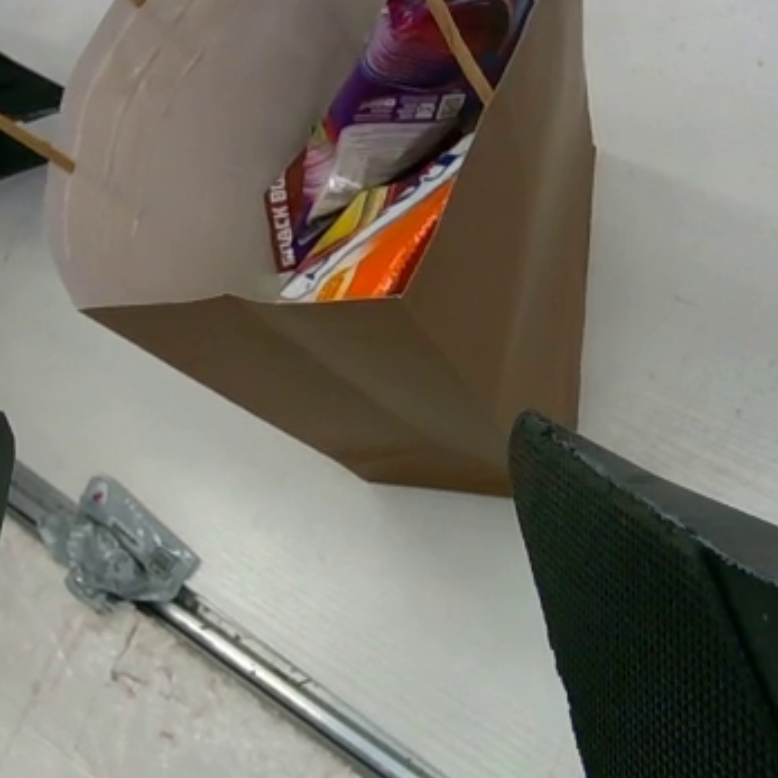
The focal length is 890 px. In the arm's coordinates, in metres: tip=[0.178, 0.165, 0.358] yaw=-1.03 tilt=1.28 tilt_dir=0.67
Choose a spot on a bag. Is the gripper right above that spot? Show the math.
Bag: at (207, 77)
Spot straight below the gripper: (534, 574)
Gap right in the picture ≈ -0.082 m
Gap up in the picture ≈ 0.180 m
Picture right, in the arm's axes = (cos(yaw), sin(yaw)) = (cos(-1.03), sin(-1.03)) = (0.515, -0.857)
Picture up, in the arm's axes = (-sin(yaw), cos(yaw)) = (0.857, 0.515)
Move = gap right * picture right + gap up * picture up = -0.082 * (0.515, -0.857) + 0.180 * (0.857, 0.515) = (0.112, 0.163) m
New position = tip + move = (0.178, 0.165) + (0.112, 0.163) = (0.290, 0.328) m
Length of the move = sqrt(0.112^2 + 0.163^2) = 0.198 m
Lined up (within 0.02 m)? 0.198 >= 0.02, so no
